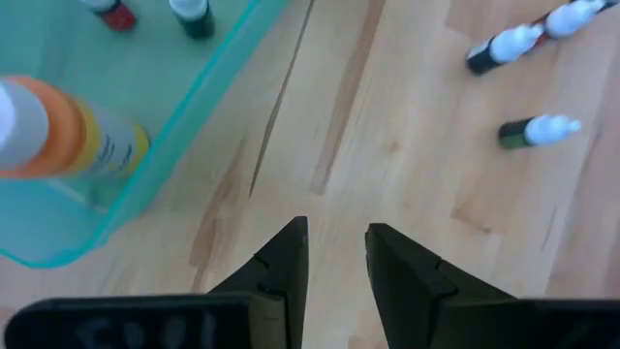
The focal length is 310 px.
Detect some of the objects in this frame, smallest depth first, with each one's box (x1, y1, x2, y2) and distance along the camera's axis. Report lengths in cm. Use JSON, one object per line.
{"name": "orange bottle with white cap", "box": [0, 77, 149, 178], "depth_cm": 9.8}
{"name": "small dropper bottle", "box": [467, 24, 544, 75], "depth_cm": 18.1}
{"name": "teal plastic tray", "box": [0, 0, 287, 268], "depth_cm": 18.4}
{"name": "small dropper bottle", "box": [498, 114, 581, 149], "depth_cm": 18.4}

